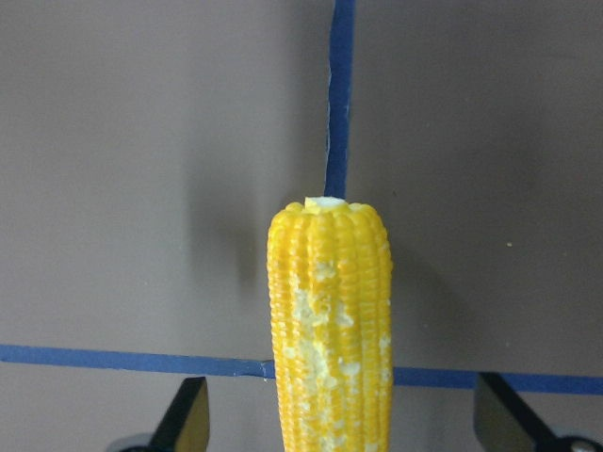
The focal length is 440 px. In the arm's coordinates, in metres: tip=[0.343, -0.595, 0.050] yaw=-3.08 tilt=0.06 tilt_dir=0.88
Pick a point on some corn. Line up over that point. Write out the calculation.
Corn: pixel (329, 320)
Where the gripper would land: (337, 375)
Gap right in the image ≈ -0.004 m
Gap up in the image ≈ 0.022 m
Image right, in the arm's axes = (cos(yaw), sin(yaw)) = (cos(-3.08), sin(-3.08)) = (-0.998, -0.062)
Image up, in the arm's axes = (-sin(yaw), cos(yaw)) = (0.062, -0.998)
Move = gap right × image right + gap up × image up = -0.004 × (-0.998, -0.062) + 0.022 × (0.062, -0.998) = (0.005, -0.022) m
New position = tip + move = (0.343, -0.595) + (0.005, -0.022) = (0.348, -0.617) m
Distance to move = √(0.005² + (-0.022)²) = 0.023 m
Lined up before the move (within 0.02 m)? 0.023 ≥ 0.02, so no
